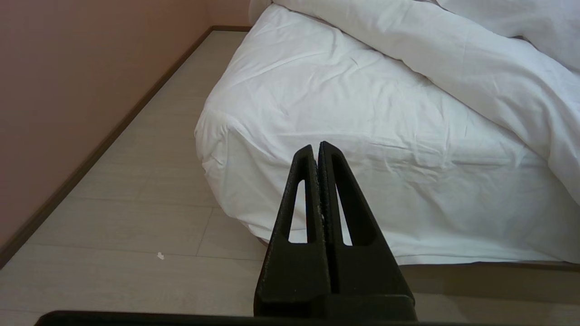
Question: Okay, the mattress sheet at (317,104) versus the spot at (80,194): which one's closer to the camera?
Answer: The mattress sheet at (317,104), it seems.

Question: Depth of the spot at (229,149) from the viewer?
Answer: Around 491 mm.

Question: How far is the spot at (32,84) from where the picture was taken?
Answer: 928 mm.

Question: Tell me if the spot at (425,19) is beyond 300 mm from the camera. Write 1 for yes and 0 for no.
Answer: 1

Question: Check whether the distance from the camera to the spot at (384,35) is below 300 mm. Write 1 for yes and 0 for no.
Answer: 0

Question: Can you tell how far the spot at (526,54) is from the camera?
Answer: About 422 mm from the camera.

